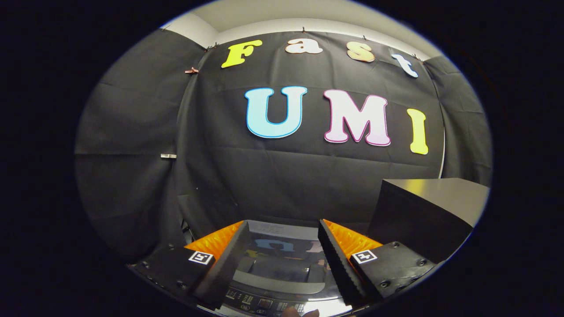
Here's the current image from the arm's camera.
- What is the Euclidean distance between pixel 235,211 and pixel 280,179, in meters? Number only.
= 0.372
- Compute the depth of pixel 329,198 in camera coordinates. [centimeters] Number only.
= 68.7
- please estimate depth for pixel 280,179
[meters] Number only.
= 0.722
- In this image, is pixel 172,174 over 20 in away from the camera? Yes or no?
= Yes
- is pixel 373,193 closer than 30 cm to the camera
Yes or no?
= No
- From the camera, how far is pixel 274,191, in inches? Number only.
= 28.9
